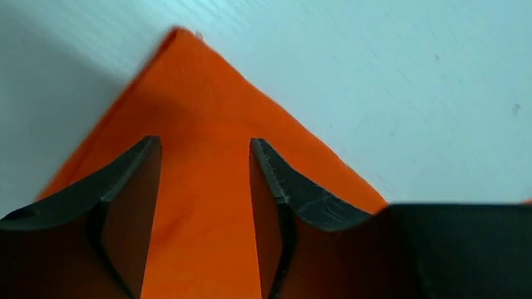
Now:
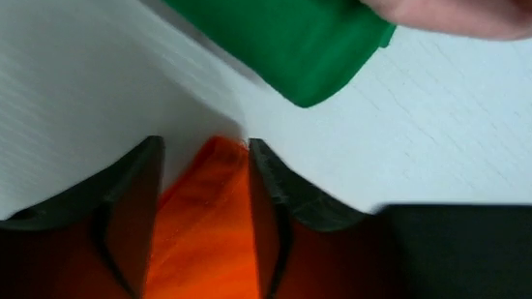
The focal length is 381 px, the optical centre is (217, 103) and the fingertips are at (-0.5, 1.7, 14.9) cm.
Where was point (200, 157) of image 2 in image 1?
[162, 46]
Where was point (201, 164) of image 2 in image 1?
[163, 52]
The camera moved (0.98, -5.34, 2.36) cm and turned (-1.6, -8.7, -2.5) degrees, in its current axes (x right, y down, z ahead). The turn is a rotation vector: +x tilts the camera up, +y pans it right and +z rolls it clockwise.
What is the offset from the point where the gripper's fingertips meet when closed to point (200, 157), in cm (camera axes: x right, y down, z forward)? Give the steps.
In image 1: (162, 46)
Lens distortion: small
With the camera's turn undone = (162, 46) rotated by (1.6, 8.7, 2.5) degrees = (223, 35)
Disparity in y = 35 − 157 = -122 px
Pixels from centre = 35 − 103 = -68 px
Depth = (focal length × move down − pixels from centre × move ahead) / disparity = (381 × (-5.34) − (-68) × 2.36) / (-122) = (-2034.54 − (-160.48)) / (-122) = -1874.06 / (-122) = 15.4 cm
Right of the camera = (x − centre x) × depth / focal length = (200 − 217) × 15.4 / 381 = -0.7 cm
Down from the camera = (y − centre y) × depth / focal length = (157 − 103) × 15.4 / 381 = 2.2 cm
From the fingertips = (right, down, depth) − fingertips = (-0.7, 2.2, 15.4) − (-0.5, 1.7, 14.9) = (-0.2, 0.5, 0.5) cm
Between the fingers? yes
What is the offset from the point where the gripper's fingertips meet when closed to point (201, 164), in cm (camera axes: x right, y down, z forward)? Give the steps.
In image 1: (163, 52)
Lens distortion: small
With the camera's turn undone = (163, 52) rotated by (1.6, 8.7, 2.5) degrees = (224, 41)
Disparity in y = 41 − 164 = -123 px
Pixels from centre = 41 − 103 = -62 px
Depth = (focal length × move down − pixels from centre × move ahead) / disparity = (381 × (-5.34) − (-62) × 2.36) / (-123) = (-2034.54 − (-146.32)) / (-123) = -1888.22 / (-123) = 15.4 cm
Right of the camera = (x − centre x) × depth / focal length = (201 − 217) × 15.4 / 381 = -0.6 cm
Down from the camera = (y − centre y) × depth / focal length = (164 − 103) × 15.4 / 381 = 2.5 cm
From the fingertips = (right, down, depth) − fingertips = (-0.6, 2.5, 15.4) − (-0.5, 1.7, 14.9) = (-0.1, 0.8, 0.5) cm
Between the fingers? yes
